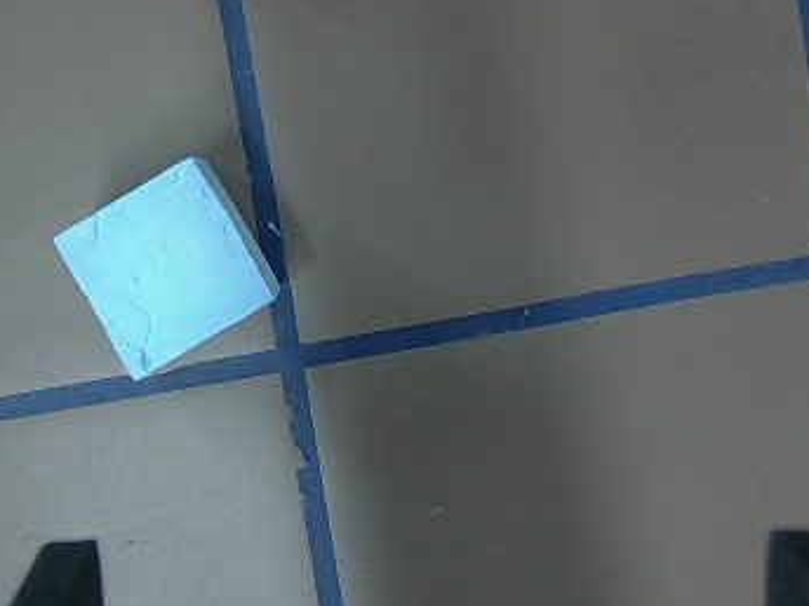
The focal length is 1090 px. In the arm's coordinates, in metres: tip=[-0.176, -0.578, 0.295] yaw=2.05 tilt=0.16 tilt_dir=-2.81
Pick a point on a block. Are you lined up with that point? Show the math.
Block: pixel (165, 264)
Going straight down, the gripper lands at: (363, 337)
Error right in the picture ≈ -0.073 m
Error up in the picture ≈ 0.035 m
Picture right, in the arm's axes = (cos(yaw), sin(yaw)) = (cos(2.05), sin(2.05)) = (-0.461, 0.887)
Picture up, in the arm's axes = (-sin(yaw), cos(yaw)) = (-0.887, -0.461)
Move = error right * picture right + error up * picture up = -0.073 * (-0.461, 0.887) + 0.035 * (-0.887, -0.461) = (0.003, -0.081) m
New position = tip + move = (-0.176, -0.578) + (0.003, -0.081) = (-0.173, -0.659) m
Length of the move = sqrt(0.003^2 + (-0.081)^2) = 0.081 m
Lined up (within 0.02 m)? 0.081 >= 0.02, so no
